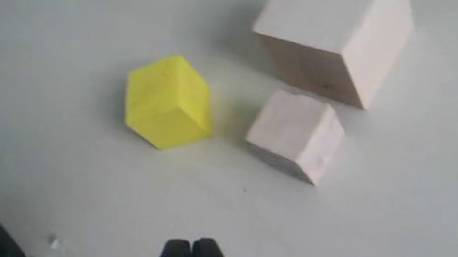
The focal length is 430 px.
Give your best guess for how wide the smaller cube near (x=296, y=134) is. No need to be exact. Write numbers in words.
seven centimetres
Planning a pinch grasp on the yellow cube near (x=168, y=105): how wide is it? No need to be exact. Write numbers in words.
nine centimetres
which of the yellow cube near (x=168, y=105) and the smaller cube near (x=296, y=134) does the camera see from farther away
the yellow cube
